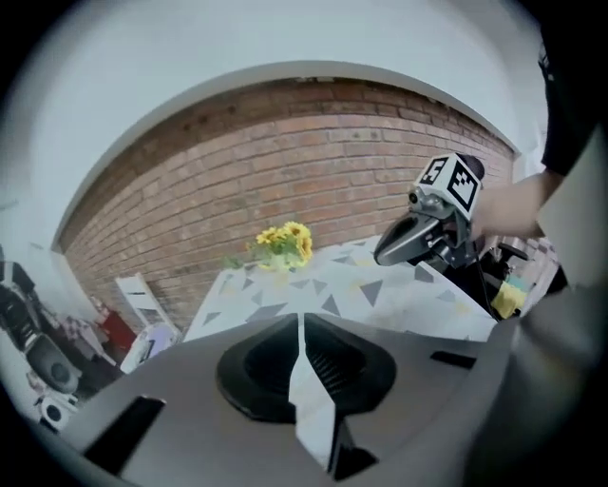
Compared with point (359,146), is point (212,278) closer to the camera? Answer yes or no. No
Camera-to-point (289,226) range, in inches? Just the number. 19.7
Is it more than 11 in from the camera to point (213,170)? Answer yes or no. Yes
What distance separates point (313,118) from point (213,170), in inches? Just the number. 16.8
